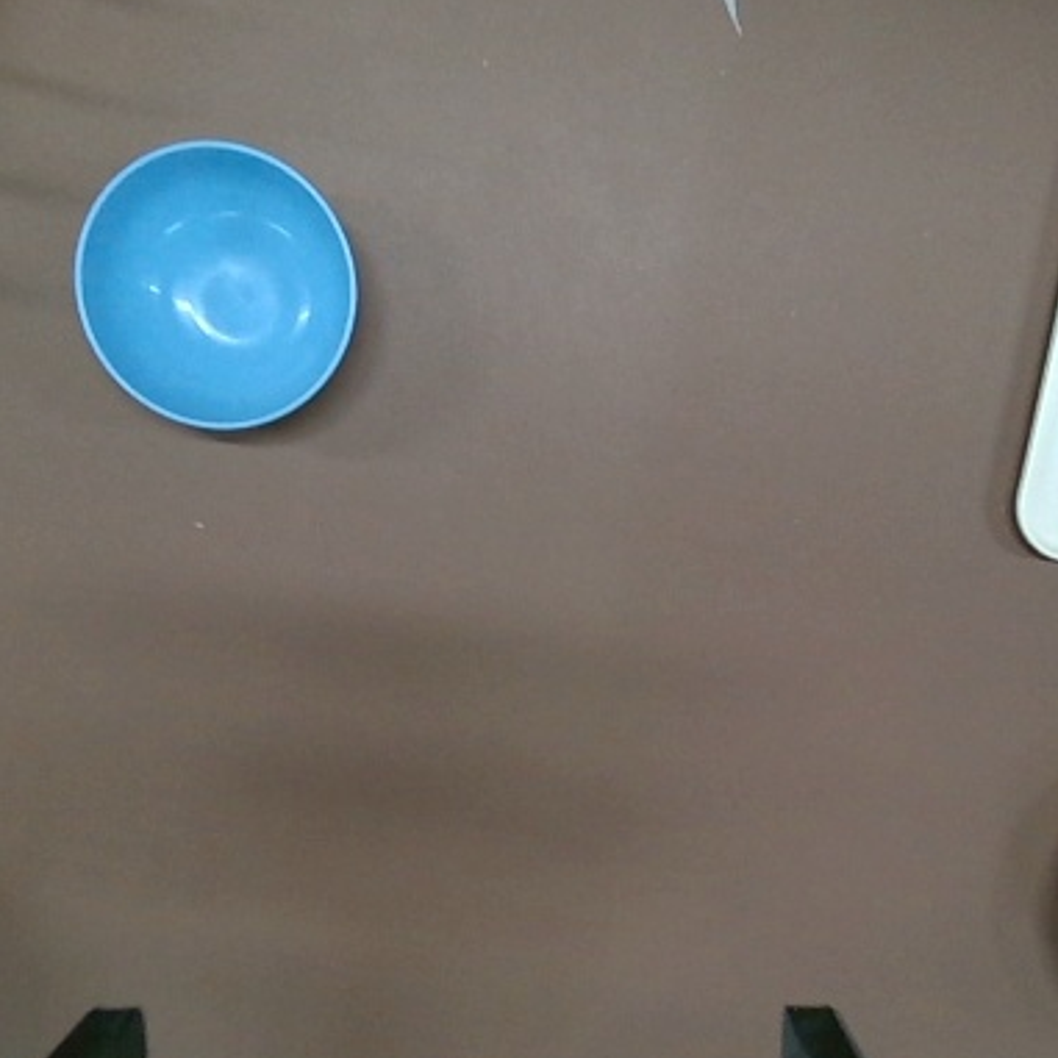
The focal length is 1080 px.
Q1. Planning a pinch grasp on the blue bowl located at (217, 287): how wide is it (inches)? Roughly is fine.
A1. Around 5in

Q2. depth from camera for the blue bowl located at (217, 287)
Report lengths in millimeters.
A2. Around 552mm

